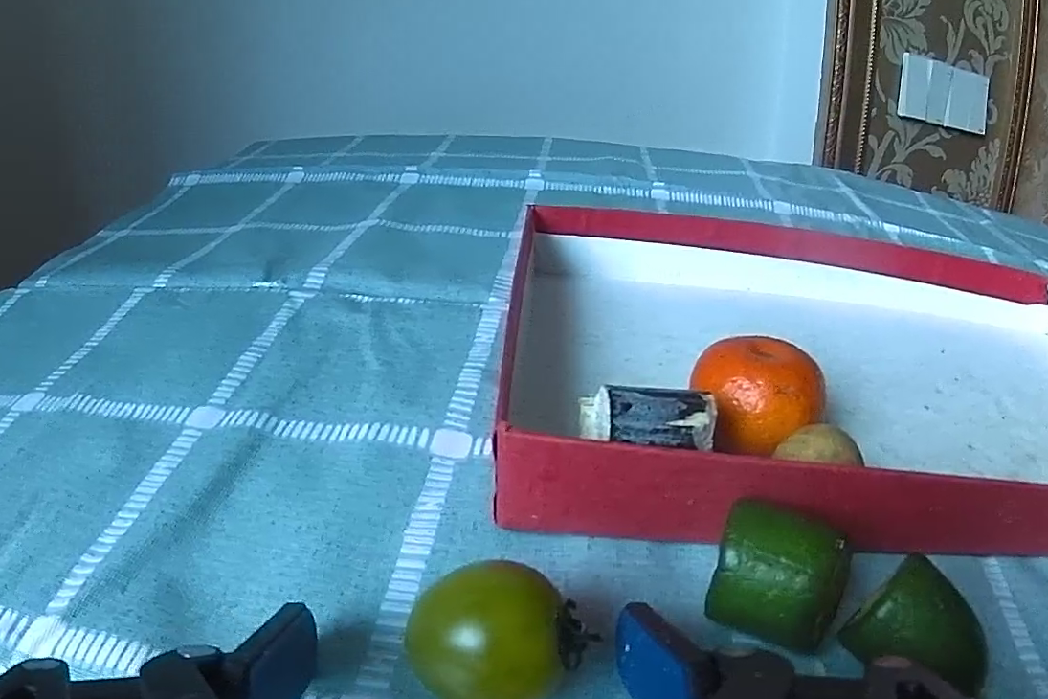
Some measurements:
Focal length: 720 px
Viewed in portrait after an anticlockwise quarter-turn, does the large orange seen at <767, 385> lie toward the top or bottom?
Top
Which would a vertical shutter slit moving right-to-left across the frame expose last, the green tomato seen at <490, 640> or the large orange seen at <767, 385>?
The green tomato
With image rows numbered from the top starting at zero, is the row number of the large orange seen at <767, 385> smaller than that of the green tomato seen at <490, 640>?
Yes
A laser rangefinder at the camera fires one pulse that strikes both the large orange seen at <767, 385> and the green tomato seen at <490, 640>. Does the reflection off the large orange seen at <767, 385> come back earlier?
No
